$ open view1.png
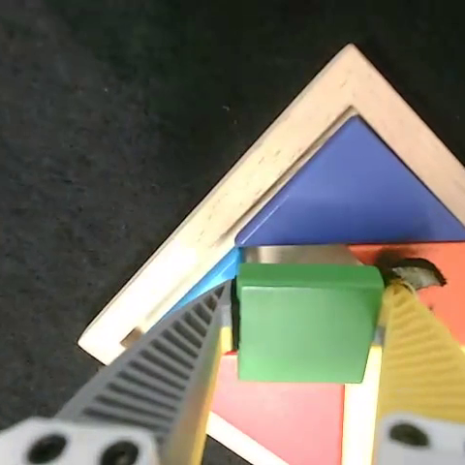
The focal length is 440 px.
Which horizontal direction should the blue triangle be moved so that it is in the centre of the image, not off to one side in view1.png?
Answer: Left
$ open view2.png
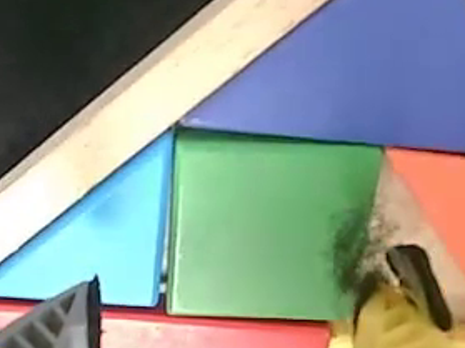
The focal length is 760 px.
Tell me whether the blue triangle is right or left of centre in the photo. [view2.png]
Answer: Left
